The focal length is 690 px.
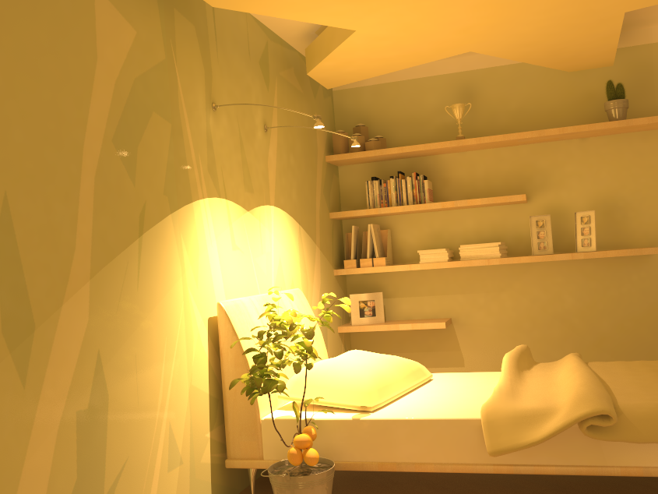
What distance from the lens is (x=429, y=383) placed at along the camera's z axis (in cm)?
346

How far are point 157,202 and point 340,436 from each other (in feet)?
3.94

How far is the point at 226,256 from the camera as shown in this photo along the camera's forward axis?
324 cm

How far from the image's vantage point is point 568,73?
4643 millimetres

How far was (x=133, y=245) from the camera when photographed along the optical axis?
8.27ft

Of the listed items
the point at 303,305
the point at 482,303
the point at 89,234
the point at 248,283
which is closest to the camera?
the point at 89,234

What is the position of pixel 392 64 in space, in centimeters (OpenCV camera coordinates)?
(37, -106, 402)

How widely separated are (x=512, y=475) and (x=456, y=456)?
0.60 m

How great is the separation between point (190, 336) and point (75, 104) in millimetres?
1060

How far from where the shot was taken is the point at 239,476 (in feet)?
10.5

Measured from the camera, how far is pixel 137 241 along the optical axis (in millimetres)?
2547

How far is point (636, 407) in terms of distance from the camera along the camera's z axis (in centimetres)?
251

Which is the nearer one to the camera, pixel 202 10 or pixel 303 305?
pixel 202 10

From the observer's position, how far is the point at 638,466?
250cm

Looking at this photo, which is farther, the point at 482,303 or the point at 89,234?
the point at 482,303

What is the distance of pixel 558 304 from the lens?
15.3 feet

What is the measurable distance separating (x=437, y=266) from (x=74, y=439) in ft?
9.62

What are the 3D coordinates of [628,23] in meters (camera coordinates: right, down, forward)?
(1.90, -1.42, 4.37)

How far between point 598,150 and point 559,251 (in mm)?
713

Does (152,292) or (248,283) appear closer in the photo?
(152,292)

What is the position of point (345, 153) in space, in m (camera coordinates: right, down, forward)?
(0.12, -0.66, 4.86)

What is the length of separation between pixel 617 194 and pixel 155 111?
3169 millimetres

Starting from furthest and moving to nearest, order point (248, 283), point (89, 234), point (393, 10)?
point (248, 283), point (393, 10), point (89, 234)
